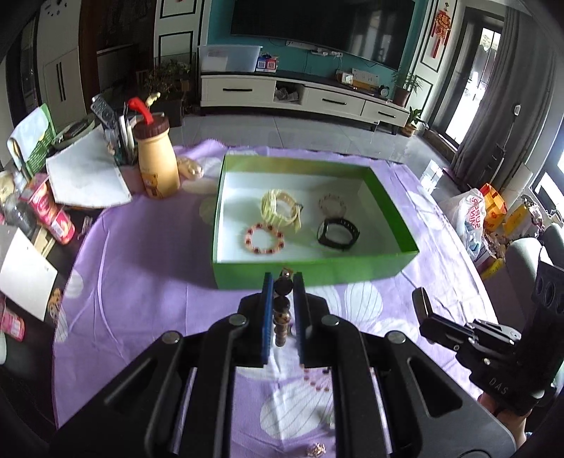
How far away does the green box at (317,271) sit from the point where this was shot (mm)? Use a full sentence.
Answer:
In this image, the depth of the green box at (317,271) is roughly 250 millimetres.
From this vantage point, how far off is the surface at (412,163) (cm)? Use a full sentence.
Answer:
Relative to the camera, the surface at (412,163) sits at a depth of 170.0 centimetres.
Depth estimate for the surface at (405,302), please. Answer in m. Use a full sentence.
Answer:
From where the picture was taken, the surface at (405,302) is about 0.288 metres away.
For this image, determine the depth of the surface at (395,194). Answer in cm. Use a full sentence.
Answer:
In camera coordinates, the surface at (395,194) has a depth of 47.8 centimetres.
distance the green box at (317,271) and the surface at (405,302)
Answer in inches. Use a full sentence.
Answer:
The distance from the green box at (317,271) to the surface at (405,302) is 6.8 inches.
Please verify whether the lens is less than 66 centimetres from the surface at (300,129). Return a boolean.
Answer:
false
